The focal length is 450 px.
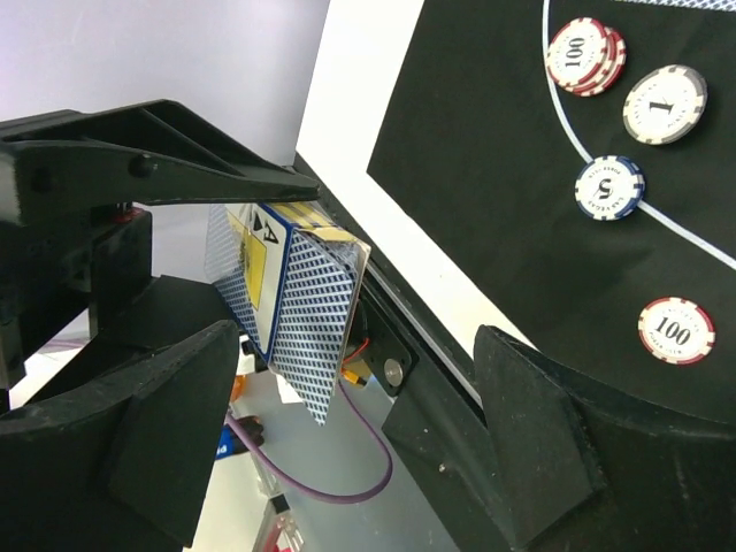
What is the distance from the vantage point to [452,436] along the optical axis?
1.426 feet

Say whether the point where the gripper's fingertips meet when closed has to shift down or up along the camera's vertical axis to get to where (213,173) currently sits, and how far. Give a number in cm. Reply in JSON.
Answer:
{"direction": "up", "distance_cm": 5.8}

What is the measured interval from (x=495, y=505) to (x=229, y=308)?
315 mm

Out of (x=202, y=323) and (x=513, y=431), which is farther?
(x=202, y=323)

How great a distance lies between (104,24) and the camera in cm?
48.1

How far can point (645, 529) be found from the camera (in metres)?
0.064

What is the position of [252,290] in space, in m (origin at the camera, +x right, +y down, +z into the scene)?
(-0.050, 0.007, 0.202)

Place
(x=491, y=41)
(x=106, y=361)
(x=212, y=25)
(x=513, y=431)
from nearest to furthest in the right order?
(x=513, y=431), (x=106, y=361), (x=491, y=41), (x=212, y=25)

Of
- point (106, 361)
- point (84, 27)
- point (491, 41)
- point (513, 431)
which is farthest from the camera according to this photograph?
point (84, 27)

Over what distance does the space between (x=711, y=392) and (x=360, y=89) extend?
0.417 meters

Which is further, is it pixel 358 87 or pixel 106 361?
pixel 358 87

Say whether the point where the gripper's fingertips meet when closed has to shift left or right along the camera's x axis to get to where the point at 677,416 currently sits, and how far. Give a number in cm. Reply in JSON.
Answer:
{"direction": "right", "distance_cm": 5.6}

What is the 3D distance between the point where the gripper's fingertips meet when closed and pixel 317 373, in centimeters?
2.8

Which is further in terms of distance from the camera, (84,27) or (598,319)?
(84,27)

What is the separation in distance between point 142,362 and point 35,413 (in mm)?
32

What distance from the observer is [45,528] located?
62 mm

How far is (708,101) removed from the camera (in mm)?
242

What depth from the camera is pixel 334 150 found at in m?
0.558

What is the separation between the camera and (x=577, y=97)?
30.0 centimetres

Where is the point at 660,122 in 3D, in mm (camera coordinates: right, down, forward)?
(163, -84, 247)

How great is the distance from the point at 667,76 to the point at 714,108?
3.0cm

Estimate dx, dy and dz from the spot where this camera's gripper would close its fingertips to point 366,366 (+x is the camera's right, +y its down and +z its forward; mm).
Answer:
(4, 91, 391)

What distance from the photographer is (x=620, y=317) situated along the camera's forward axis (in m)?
0.293

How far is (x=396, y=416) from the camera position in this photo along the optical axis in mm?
506

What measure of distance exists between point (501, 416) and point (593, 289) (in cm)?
22.4

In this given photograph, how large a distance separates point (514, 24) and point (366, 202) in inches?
9.31

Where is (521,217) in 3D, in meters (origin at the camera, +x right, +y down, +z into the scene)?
(0.120, -0.043, 0.348)
